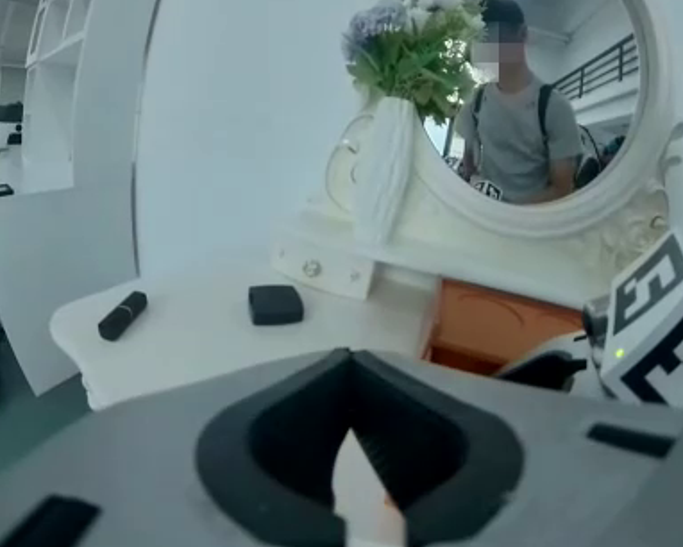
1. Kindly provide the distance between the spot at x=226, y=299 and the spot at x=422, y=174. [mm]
358 mm
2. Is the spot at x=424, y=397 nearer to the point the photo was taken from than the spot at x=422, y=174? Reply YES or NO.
YES
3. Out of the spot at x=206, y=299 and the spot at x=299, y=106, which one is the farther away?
The spot at x=299, y=106
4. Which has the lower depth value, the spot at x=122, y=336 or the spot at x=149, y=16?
The spot at x=122, y=336
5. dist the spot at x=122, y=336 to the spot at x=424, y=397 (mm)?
319 mm
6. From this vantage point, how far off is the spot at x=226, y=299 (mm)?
361 mm
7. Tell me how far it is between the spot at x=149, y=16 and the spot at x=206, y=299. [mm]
1114 mm
